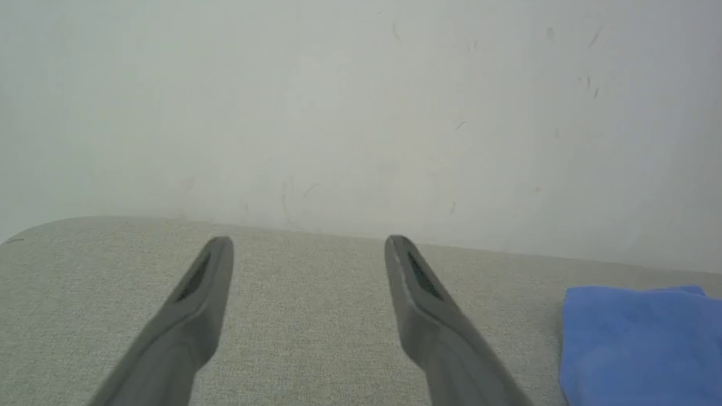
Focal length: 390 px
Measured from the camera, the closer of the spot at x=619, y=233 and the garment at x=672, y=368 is the garment at x=672, y=368.
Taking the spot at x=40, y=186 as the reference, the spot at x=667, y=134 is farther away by nine centimetres.
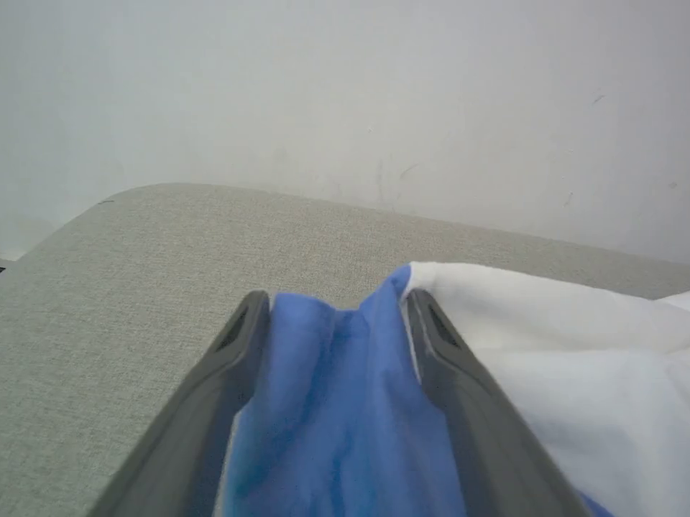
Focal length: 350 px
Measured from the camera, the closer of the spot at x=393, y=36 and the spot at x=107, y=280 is the spot at x=107, y=280.
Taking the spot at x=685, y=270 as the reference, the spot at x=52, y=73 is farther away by thirteen centimetres.
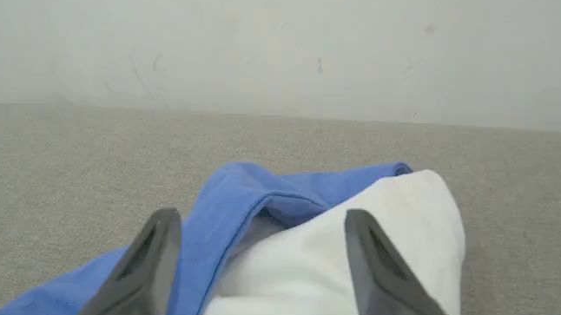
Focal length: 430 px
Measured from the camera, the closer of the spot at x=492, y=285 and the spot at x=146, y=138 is the spot at x=492, y=285.
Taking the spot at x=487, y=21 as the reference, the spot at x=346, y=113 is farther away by eleven centimetres.
